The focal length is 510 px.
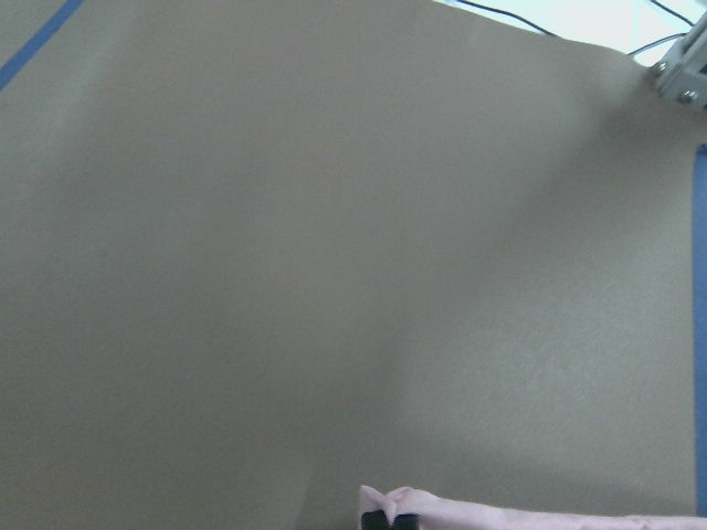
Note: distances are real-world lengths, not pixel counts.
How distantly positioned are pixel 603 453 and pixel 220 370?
0.172 m

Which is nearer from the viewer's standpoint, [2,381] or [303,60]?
[2,381]

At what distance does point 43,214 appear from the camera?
0.813 ft

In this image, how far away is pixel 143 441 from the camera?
8.11 inches

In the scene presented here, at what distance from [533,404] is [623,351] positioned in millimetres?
57

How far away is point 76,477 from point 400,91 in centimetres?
26.0

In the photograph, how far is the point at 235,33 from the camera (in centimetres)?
32.0

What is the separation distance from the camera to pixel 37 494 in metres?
0.193

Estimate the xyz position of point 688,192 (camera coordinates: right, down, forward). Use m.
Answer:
(0.197, -0.044, 0.302)

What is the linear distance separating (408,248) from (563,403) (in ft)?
0.337

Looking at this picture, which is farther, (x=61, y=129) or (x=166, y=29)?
(x=166, y=29)

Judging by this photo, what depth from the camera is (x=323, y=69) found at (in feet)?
1.034

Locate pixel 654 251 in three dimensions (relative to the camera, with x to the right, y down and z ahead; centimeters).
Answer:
(16.4, -0.9, 28.0)

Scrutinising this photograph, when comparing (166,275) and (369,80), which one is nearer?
(166,275)

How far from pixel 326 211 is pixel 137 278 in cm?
9.7

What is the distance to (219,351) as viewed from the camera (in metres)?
0.226

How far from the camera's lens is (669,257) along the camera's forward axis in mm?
279

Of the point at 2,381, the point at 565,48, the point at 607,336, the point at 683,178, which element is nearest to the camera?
the point at 2,381

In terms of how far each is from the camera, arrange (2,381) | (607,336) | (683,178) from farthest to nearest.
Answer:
(683,178) → (607,336) → (2,381)

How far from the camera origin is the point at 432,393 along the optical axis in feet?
0.751

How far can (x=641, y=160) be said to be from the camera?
1.015 ft

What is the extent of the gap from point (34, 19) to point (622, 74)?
1.226ft

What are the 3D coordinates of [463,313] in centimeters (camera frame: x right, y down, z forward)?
(5.3, 2.2, 25.0)
